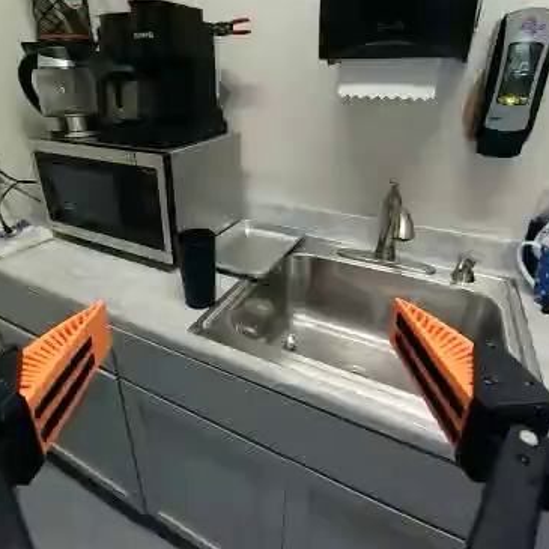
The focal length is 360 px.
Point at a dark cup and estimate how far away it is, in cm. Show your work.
Pixel: (197, 242)
Edge pixels: (195, 229), (198, 307)
Apparent size = √((198 - 195)² + (307 - 229)²) = 78 px
Actual size ≈ 16.5 cm
Depth = focal length · actual size / apparent size = 360 · 16.5 / 78 = 76.2 cm
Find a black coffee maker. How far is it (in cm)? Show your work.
Pixel: (154, 66)
Edge pixels: (95, 75), (214, 70)
Apparent size = √((214 - 95)² + (75 - 70)²) = 119 px
Actual size ≈ 29.8 cm
Depth = focal length · actual size / apparent size = 360 · 29.8 / 119 = 90.2 cm
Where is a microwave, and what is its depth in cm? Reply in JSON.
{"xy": [124, 199], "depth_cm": 87.1}
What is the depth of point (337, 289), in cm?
97.0
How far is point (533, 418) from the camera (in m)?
0.11
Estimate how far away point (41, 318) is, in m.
0.89
